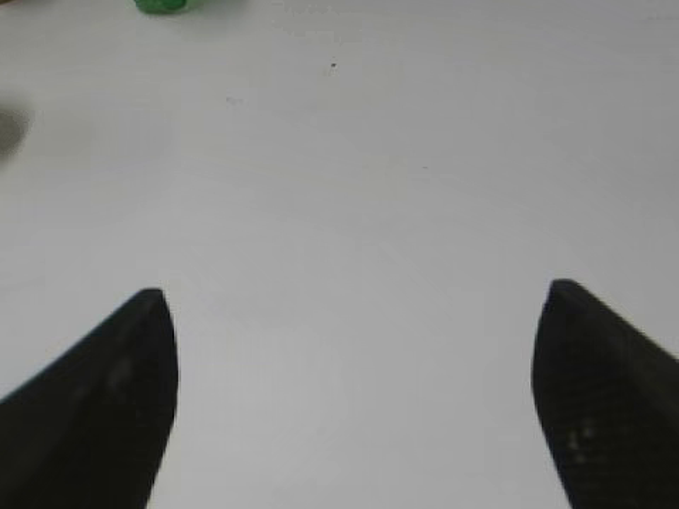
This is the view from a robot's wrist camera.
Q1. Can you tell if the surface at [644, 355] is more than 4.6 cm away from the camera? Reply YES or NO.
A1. YES

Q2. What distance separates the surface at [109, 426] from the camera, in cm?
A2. 9.3 cm

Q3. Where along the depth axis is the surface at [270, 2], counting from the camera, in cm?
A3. 51.7 cm

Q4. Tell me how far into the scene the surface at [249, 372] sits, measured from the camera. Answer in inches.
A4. 14.2 in

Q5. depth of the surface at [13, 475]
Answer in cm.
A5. 7.1 cm

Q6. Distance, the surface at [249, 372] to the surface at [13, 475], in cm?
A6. 29.3 cm

